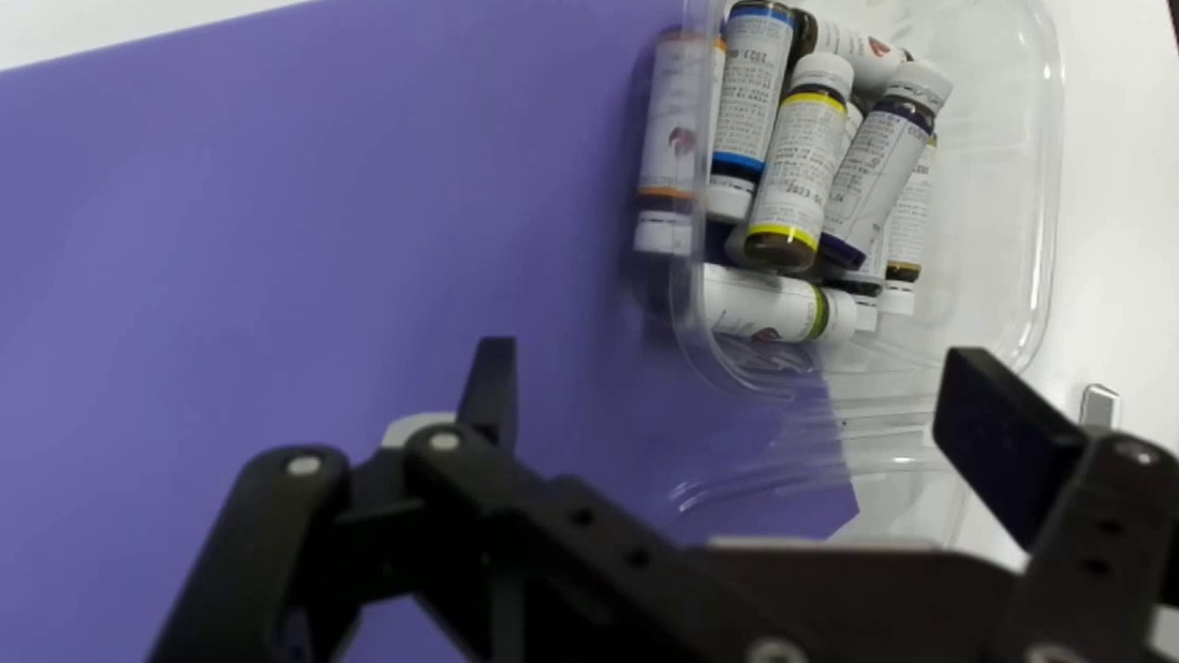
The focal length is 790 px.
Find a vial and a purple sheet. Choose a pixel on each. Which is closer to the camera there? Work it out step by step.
Vial: pixel (807, 149), depth ≈ 26.8 cm
Purple sheet: pixel (234, 210), depth ≈ 21.6 cm
Comparison: 21.6 < 26.8
Answer: purple sheet
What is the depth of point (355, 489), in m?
0.111
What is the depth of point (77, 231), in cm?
19.8
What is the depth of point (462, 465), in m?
0.110
